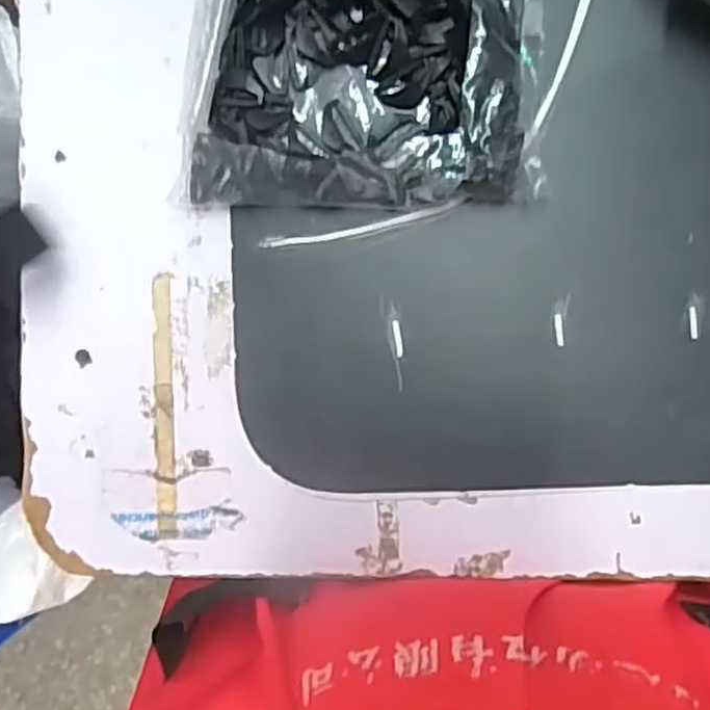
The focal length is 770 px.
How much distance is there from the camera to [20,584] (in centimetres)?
49.4

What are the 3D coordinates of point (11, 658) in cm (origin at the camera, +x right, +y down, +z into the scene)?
(-49.3, 43.6, 112.1)

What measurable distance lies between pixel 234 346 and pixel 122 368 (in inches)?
2.34

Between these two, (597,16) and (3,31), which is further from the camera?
(3,31)

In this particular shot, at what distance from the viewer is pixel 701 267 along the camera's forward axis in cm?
37.2

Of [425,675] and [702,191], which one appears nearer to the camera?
[425,675]

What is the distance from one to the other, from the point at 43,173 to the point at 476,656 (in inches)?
12.31

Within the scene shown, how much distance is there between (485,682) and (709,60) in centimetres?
30.2

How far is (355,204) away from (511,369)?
0.371ft

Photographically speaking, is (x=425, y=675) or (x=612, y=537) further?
(x=612, y=537)

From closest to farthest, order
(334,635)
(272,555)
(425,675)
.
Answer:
(425,675) → (334,635) → (272,555)

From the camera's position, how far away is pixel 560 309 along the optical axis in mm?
376

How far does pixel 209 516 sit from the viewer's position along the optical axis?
1.284 feet

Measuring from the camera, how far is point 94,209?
0.397 meters

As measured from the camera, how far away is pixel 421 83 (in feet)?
1.234

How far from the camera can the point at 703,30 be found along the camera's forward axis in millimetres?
370

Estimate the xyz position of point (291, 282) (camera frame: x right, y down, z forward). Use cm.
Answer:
(-3.2, -3.7, 38.7)

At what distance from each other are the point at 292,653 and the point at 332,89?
0.270 meters

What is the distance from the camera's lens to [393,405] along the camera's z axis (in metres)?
0.384

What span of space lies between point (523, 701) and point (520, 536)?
94 mm

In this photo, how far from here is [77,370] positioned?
398 mm

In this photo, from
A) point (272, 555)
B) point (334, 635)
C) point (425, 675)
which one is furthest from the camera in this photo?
point (272, 555)

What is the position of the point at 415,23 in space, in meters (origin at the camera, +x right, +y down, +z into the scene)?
(0.029, -0.161, 0.370)
